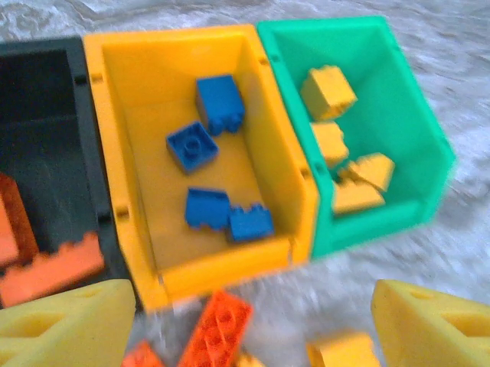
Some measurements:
From the camera's view, does the small blue lego @ (191, 145) add to the count of things on the gripper's right side?
[a] no
[b] yes
a
If you read the photo like a line of Hebrew text, does the yellow-orange bin @ (143, 73) come after or before the middle?
[a] after
[b] before
a
